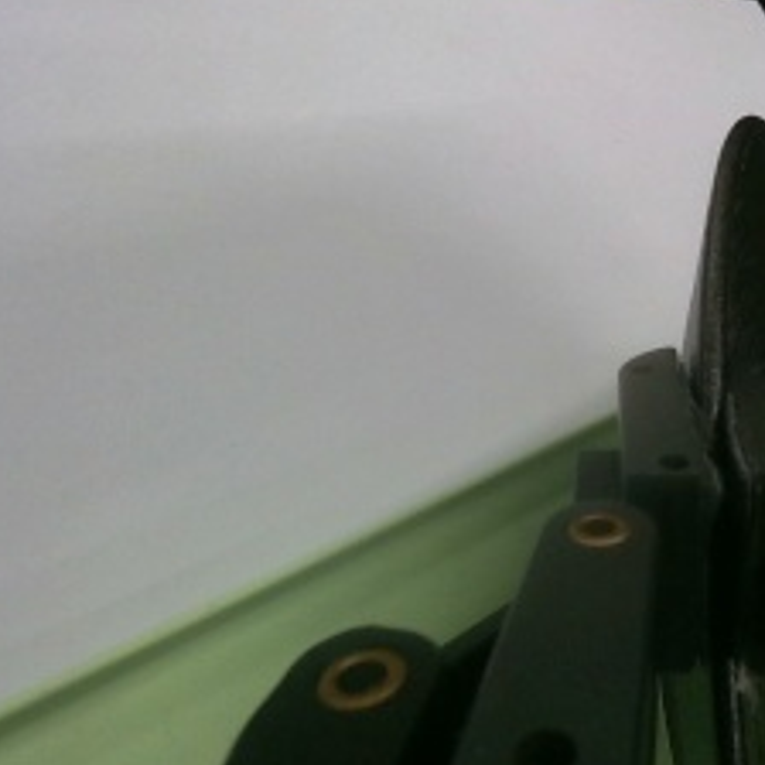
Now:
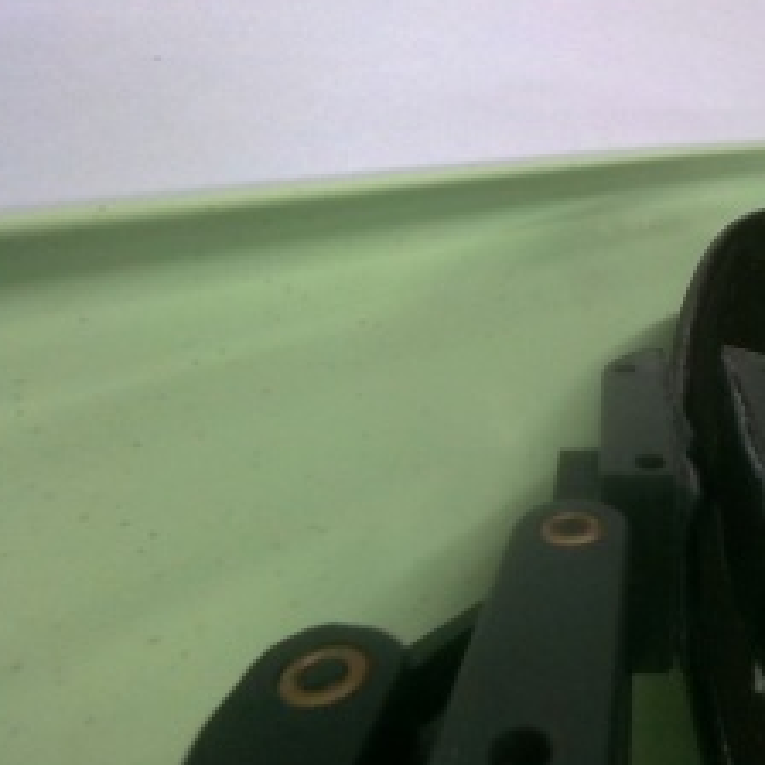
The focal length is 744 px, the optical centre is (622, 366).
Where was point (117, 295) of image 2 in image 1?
[215, 641]
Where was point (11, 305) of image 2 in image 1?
[159, 665]
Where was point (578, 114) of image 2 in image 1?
[527, 384]
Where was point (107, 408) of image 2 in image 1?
[212, 718]
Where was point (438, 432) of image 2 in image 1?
hidden
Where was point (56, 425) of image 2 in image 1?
[185, 735]
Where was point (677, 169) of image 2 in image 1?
[601, 424]
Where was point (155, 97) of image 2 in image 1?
[230, 474]
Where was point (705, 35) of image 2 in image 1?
[643, 265]
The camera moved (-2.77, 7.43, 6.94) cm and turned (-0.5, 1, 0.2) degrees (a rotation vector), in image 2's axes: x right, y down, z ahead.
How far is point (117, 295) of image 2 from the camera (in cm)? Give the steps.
Match in image 1: (215, 641)
Lens distortion: small
Corrected for the turn = (215, 641) rotated by (0.5, -1, -0.2) degrees = (200, 638)
Disparity in y = 638 − 295 = 343 px
Pixels from centre = 638 − 366 = 272 px
Depth = (focal length × move down − pixels from centre × move ahead) ÷ disparity = (744 × 7.43 − 272 × 6.94) ÷ 343 = (5527.92 − 1887.68) ÷ 343 = 3640.24 ÷ 343 = 10.6 cm
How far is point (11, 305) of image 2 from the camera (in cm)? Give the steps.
Match in image 1: (159, 665)
Lens distortion: small
Corrected for the turn = (159, 665) rotated by (0.5, -1, -0.2) degrees = (143, 662)
Disparity in y = 662 − 305 = 357 px
Pixels from centre = 662 − 366 = 296 px
Depth = (focal length × move down − pixels from centre × move ahead) ÷ disparity = (744 × 7.43 − 296 × 6.94) ÷ 357 = (5527.92 − 2054.24) ÷ 357 = 3473.68 ÷ 357 = 9.7 cm
